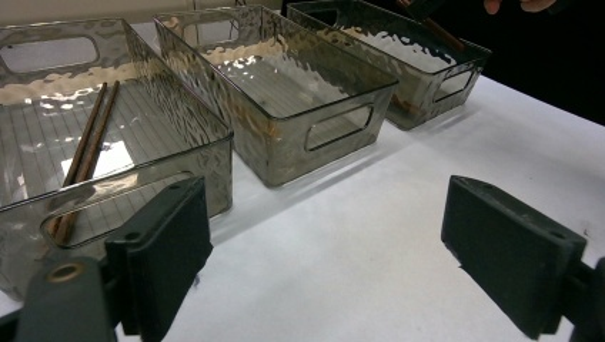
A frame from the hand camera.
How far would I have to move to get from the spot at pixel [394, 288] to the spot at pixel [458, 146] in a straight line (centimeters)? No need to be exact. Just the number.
22
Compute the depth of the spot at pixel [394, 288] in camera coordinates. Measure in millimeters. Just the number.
223
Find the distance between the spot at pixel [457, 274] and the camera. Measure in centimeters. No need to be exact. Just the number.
24
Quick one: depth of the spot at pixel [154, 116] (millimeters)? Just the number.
341
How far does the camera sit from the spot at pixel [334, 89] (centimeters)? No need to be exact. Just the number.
38
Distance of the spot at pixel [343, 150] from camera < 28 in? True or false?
true
